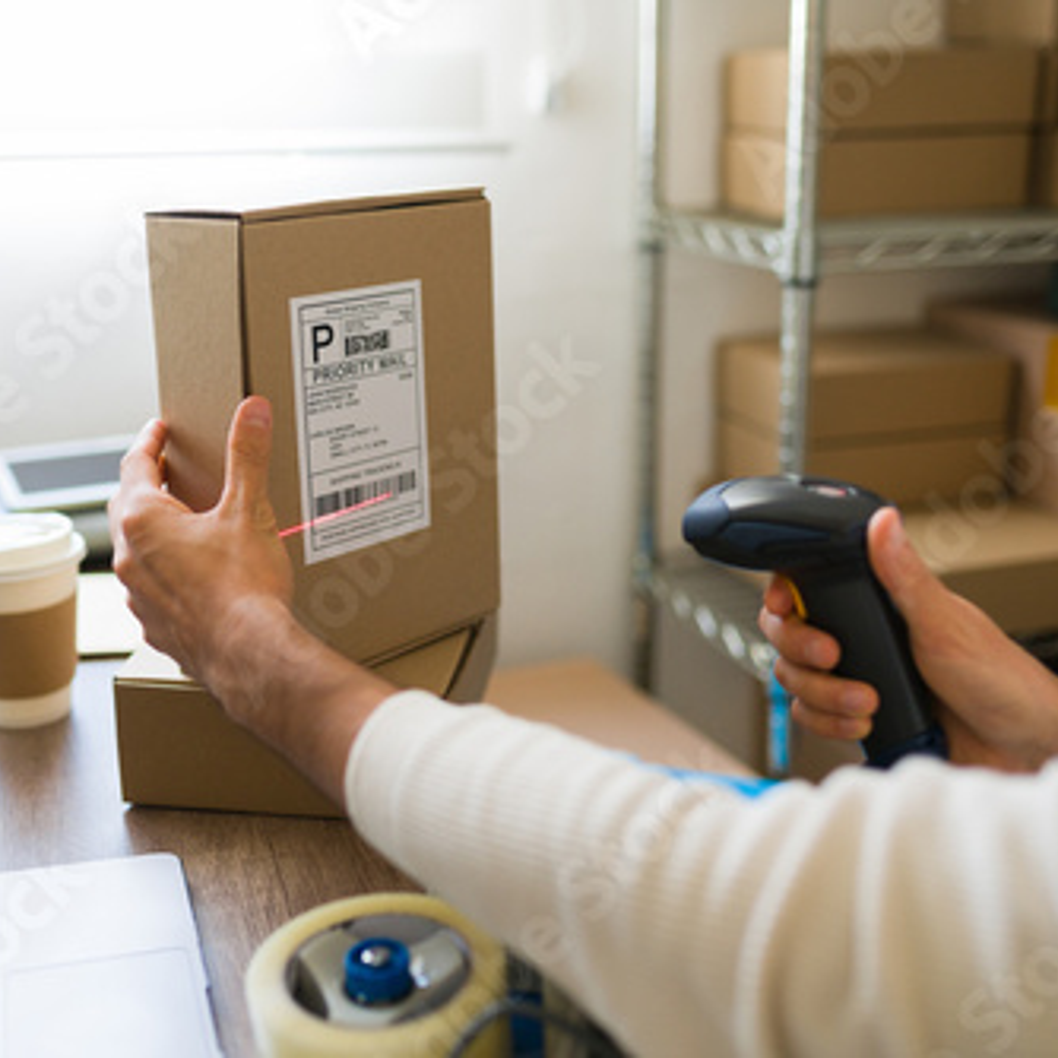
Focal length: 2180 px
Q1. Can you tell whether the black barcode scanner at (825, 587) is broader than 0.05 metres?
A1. Yes

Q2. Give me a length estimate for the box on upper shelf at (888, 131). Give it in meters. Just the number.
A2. 0.256

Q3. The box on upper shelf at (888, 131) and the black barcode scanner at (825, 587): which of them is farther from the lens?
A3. box on upper shelf

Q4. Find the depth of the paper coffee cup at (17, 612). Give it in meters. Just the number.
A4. 1.137

